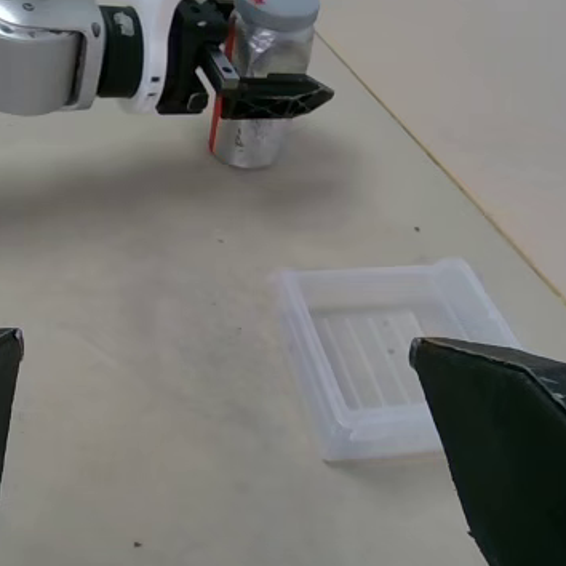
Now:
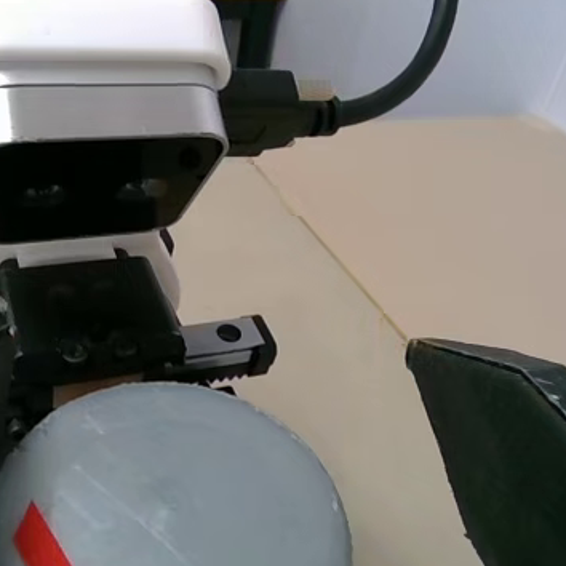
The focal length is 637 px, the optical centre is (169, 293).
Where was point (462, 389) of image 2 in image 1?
on the gripper
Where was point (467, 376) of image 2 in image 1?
on the gripper
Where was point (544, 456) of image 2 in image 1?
on the gripper
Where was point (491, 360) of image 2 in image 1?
on the gripper
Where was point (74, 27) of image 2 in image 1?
out of view
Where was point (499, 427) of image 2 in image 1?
on the gripper
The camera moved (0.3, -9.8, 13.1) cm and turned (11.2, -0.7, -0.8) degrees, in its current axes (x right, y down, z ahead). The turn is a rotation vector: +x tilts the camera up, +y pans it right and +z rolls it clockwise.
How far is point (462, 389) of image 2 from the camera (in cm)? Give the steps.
In image 1: it moves with the camera, so can't triangulate
Depth ~ 8.6 cm
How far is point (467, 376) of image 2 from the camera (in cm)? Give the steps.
In image 1: it moves with the camera, so can't triangulate
Depth ~ 8.5 cm
